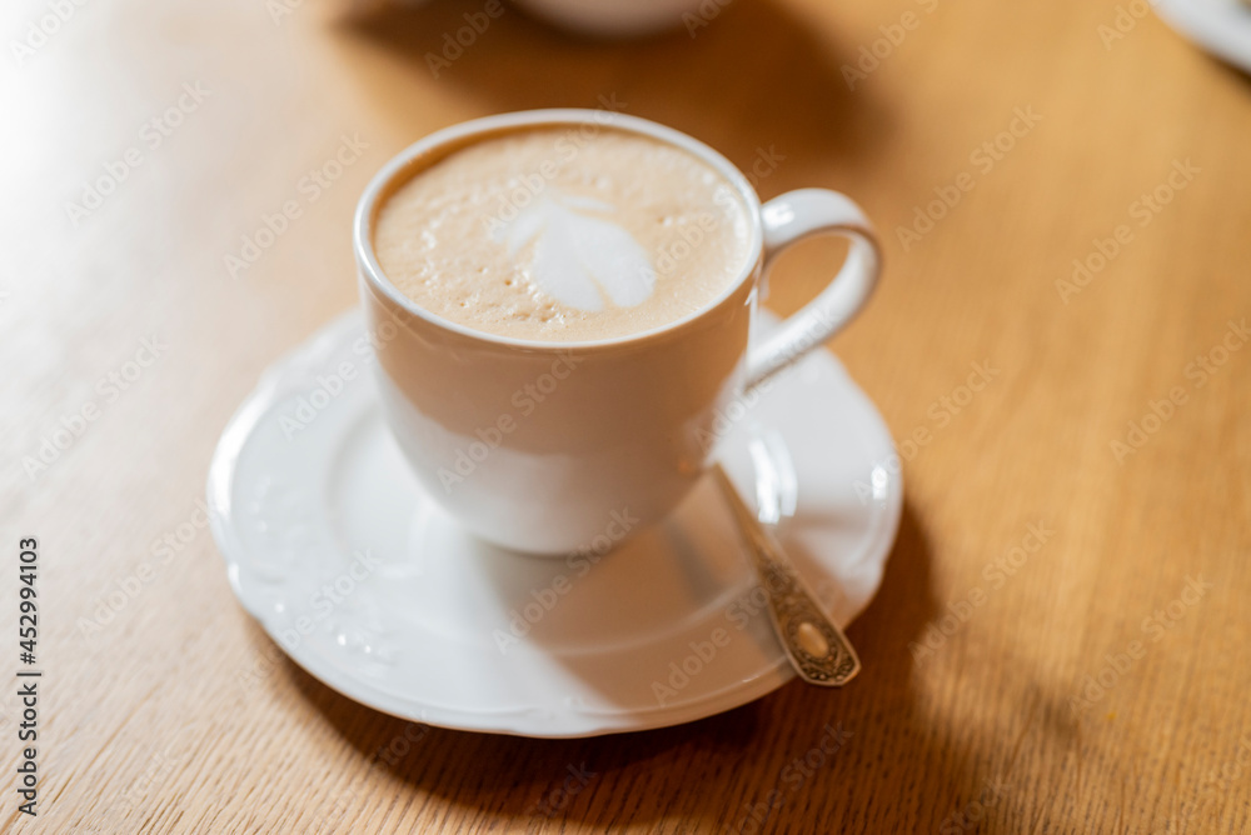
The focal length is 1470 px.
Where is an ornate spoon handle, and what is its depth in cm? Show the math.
Pixel: (792, 604)
Edge pixels: (714, 464), (840, 686)
Size in the image = √((840 - 714)² + (686 - 464)²) = 255 px
Physical size ≈ 5.1 cm
Distance = focal length · physical size / size in the image = 1470 · 5.1 / 255 = 29.4 cm
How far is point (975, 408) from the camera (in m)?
0.359
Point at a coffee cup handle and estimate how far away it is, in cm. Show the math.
Pixel: (836, 294)
Edge pixels: (758, 384), (836, 191)
Size in the image = √((836 - 758)² + (384 - 191)²) = 208 px
Physical size ≈ 4.5 cm
Distance = focal length · physical size / size in the image = 1470 · 4.5 / 208 = 31.8 cm
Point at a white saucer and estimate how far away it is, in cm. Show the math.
Pixel: (578, 606)
Edge pixels: (223, 551), (878, 566)
Size in the image = √((878 - 223)² + (566 - 551)²) = 655 px
Physical size ≈ 13.8 cm
Distance = focal length · physical size / size in the image = 1470 · 13.8 / 655 = 31.0 cm
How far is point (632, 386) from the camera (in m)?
0.278
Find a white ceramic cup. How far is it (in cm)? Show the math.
Pixel: (589, 395)
Edge pixels: (398, 440), (878, 256)
Size in the image = √((878 - 398)² + (440 - 256)²) = 514 px
Physical size ≈ 10.2 cm
Distance = focal length · physical size / size in the image = 1470 · 10.2 / 514 = 29.2 cm
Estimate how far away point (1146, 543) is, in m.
0.330
